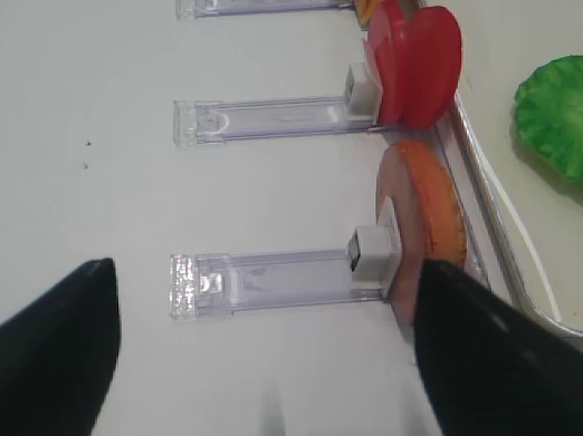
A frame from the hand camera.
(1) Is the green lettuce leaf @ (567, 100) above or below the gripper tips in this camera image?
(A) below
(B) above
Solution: (B) above
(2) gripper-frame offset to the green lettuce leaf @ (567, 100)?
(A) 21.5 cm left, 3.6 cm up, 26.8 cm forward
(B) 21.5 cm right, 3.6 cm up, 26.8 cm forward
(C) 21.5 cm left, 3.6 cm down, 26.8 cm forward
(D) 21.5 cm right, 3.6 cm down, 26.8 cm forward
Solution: (D) 21.5 cm right, 3.6 cm down, 26.8 cm forward
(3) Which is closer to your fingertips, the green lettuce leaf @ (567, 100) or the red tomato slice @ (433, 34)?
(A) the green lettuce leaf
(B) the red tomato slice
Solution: (B) the red tomato slice
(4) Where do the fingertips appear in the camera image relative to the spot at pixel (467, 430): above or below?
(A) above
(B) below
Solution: (A) above
